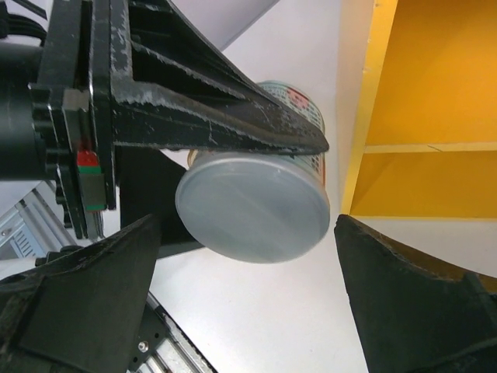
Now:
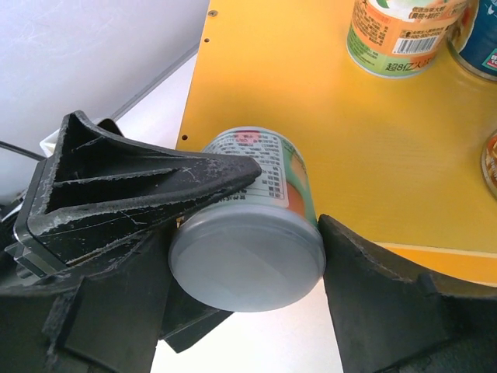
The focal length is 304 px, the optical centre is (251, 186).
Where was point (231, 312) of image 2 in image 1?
moved
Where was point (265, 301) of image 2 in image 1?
moved
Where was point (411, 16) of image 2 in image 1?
out of view
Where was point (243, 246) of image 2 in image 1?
moved
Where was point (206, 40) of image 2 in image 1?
out of view
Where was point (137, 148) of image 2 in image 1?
moved
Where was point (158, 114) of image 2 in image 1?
hidden
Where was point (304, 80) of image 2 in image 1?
out of view
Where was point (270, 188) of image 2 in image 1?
moved
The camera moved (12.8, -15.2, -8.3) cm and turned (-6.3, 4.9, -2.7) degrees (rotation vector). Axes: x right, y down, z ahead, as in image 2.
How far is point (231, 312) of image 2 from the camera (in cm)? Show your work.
In image 1: it moved, so can't triangulate
Estimated depth: about 16.6 cm
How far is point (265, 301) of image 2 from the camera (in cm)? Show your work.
In image 1: it moved, so can't triangulate
Estimated depth: about 13.8 cm
